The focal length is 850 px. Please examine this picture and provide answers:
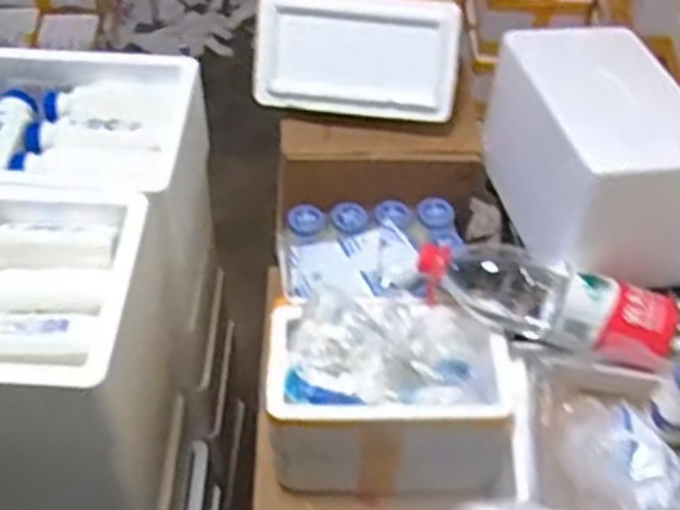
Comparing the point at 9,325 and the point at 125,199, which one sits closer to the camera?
the point at 9,325

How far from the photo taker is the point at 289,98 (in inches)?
43.85

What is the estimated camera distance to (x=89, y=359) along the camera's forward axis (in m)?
0.718

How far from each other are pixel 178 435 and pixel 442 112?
0.533 metres

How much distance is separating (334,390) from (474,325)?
0.588 feet

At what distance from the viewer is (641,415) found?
2.820 ft

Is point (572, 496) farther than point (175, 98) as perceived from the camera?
No

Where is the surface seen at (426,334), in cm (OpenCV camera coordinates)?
(9.4, 8.6, 90.6)

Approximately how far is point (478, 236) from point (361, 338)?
1.040 metres

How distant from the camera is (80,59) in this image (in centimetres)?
104.2

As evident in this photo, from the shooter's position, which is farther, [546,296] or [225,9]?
[225,9]

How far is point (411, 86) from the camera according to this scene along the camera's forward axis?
108.7cm

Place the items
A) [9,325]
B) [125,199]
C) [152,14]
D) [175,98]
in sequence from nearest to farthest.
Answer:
[9,325] → [125,199] → [175,98] → [152,14]

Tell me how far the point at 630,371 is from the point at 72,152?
0.617 metres

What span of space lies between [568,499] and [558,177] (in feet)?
1.124

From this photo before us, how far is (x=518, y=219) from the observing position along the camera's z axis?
3.378ft

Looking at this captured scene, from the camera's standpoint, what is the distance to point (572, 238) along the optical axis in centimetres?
89.8

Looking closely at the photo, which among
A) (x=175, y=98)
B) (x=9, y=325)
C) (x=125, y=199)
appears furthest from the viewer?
(x=175, y=98)

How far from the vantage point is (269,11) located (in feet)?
3.574

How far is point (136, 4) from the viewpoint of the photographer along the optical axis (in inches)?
93.83

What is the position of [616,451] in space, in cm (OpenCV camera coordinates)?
(26.6, 19.0, 79.9)

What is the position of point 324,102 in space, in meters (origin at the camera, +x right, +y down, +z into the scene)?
(-0.019, -0.194, 1.119)

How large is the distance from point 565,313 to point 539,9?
4.011ft
